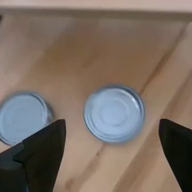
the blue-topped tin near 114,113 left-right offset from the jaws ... Right 0.7 inches
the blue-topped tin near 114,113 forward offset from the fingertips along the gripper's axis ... 5.2 inches
